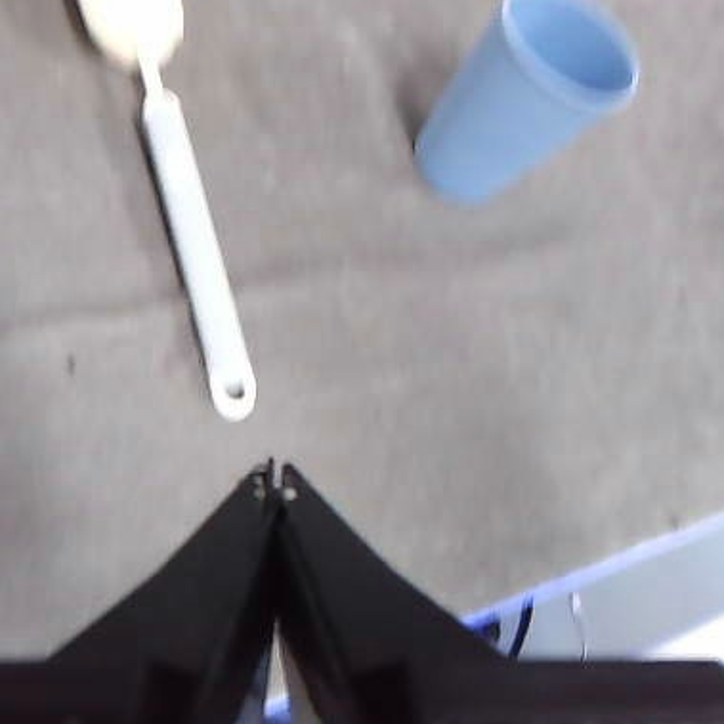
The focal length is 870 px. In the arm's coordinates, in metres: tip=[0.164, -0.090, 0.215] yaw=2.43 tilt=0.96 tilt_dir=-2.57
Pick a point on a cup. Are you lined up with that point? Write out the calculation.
Cup: at (512, 111)
Going straight down, the gripper lands at: (50, 694)
Offset right in the picture: about 0.185 m
Offset up in the picture: about 0.271 m
Picture right, in the arm's axes = (cos(yaw), sin(yaw)) = (cos(2.43), sin(2.43)) = (-0.757, 0.653)
Picture up, in the arm's axes = (-sin(yaw), cos(yaw)) = (-0.653, -0.757)
Move = offset right * picture right + offset up * picture up = 0.185 * (-0.757, 0.653) + 0.271 * (-0.653, -0.757) = (-0.317, -0.084) m
Goal = tip + move = (0.164, -0.090) + (-0.317, -0.084) = (-0.153, -0.174) m
Length of the move = sqrt((-0.317)^2 + (-0.084)^2) = 0.328 m
Lined up (within 0.02 m)? 0.328 >= 0.02, so no
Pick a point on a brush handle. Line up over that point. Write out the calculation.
Brush handle: at (214, 316)
Going straight down, the gripper lands at: (50, 694)
Offset right in the picture: about 0.050 m
Offset up in the picture: about 0.155 m
Picture right, in the arm's axes = (cos(yaw), sin(yaw)) = (cos(2.43), sin(2.43)) = (-0.757, 0.653)
Picture up, in the arm's axes = (-sin(yaw), cos(yaw)) = (-0.653, -0.757)
Move = offset right * picture right + offset up * picture up = 0.050 * (-0.757, 0.653) + 0.155 * (-0.653, -0.757) = (-0.139, -0.085) m
Goal = tip + move = (0.164, -0.090) + (-0.139, -0.085) = (0.025, -0.175) m
Length of the move = sqrt((-0.139)^2 + (-0.085)^2) = 0.163 m
Already lined up (within 0.02 m)? 0.163 >= 0.02, so no
